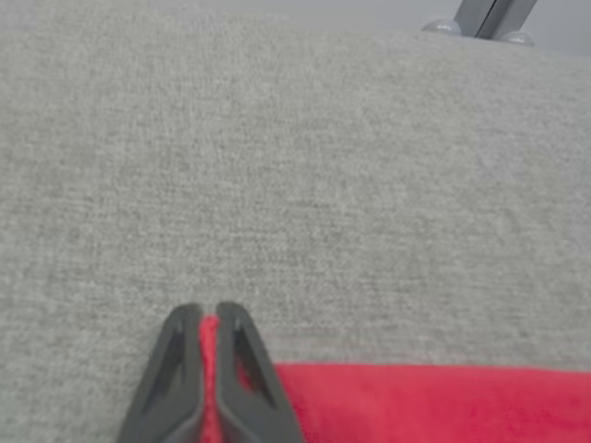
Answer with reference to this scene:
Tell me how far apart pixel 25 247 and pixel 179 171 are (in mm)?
42

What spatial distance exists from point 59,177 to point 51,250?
0.88 inches

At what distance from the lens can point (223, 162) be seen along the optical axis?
0.467ft

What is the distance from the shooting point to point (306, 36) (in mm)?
207

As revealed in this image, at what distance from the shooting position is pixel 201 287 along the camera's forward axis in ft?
0.364

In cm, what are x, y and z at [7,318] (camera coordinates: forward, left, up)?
(9.5, 5.1, -1.7)

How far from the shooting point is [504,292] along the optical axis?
0.433 feet

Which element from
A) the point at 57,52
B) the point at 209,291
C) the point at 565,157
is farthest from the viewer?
the point at 565,157

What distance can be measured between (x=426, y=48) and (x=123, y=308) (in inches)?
6.45

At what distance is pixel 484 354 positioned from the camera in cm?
11.7

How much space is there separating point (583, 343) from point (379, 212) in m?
0.052

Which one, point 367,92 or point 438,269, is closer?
point 438,269

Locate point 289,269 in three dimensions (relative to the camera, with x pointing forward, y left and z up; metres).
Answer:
(0.121, 0.001, -0.010)

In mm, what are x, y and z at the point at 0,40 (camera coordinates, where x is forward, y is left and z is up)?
(160, 85, 53)

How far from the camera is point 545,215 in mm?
157

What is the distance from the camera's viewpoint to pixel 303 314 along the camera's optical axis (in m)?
0.113

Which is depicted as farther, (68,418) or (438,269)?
(438,269)

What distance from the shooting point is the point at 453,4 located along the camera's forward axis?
1.714 ft

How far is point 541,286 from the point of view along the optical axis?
0.447 ft

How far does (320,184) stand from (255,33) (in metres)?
0.080

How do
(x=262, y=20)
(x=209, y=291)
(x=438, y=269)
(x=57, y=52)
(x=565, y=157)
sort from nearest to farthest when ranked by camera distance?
(x=209, y=291)
(x=438, y=269)
(x=57, y=52)
(x=565, y=157)
(x=262, y=20)

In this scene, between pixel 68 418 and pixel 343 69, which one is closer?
pixel 68 418

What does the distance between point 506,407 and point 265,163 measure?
0.078 meters
